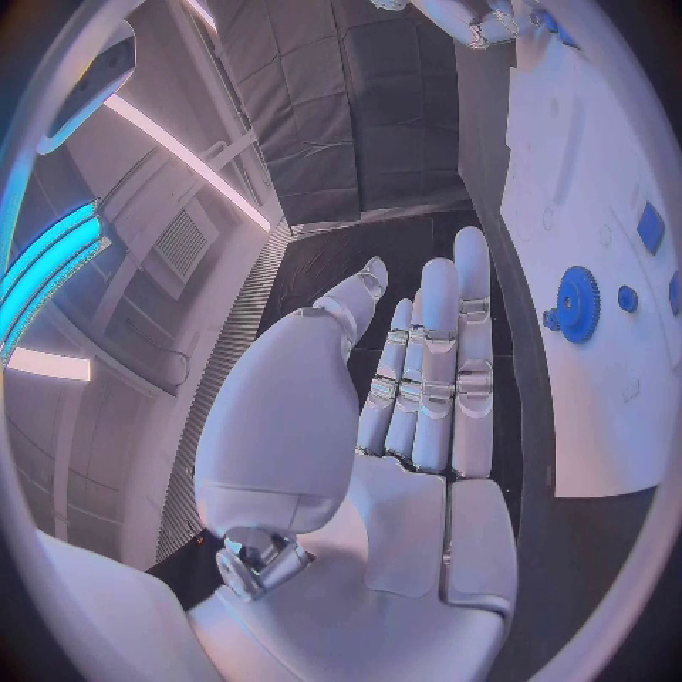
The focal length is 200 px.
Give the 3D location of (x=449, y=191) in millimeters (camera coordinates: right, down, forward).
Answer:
(625, -723, 908)

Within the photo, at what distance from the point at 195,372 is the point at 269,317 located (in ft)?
2.495

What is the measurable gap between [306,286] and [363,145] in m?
0.729

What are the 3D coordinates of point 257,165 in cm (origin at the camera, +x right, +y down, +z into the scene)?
(-118.9, -196.4, 207.6)

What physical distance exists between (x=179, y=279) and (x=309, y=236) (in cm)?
126.2

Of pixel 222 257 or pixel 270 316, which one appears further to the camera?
pixel 222 257

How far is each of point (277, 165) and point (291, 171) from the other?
0.328 ft

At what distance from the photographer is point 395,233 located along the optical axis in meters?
1.022

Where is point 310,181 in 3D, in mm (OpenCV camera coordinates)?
(-213, -820, 1045)

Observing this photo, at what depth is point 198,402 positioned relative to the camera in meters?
1.071

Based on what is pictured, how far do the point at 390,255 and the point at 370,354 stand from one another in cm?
47.6

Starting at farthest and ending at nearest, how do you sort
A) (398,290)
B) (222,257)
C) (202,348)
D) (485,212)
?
(222,257), (202,348), (398,290), (485,212)

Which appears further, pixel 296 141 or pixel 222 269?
pixel 222 269

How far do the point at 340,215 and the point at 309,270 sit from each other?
0.390 metres

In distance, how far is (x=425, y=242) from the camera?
0.925 m

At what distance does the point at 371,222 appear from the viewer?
1140 millimetres

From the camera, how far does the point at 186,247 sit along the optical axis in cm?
136.6

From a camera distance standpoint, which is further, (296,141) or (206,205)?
(206,205)

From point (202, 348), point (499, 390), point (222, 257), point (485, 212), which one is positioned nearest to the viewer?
point (485, 212)

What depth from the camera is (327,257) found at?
112.7cm

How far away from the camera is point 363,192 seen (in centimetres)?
107.2

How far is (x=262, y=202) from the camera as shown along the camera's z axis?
2228 mm

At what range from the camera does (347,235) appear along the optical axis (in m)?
1.162
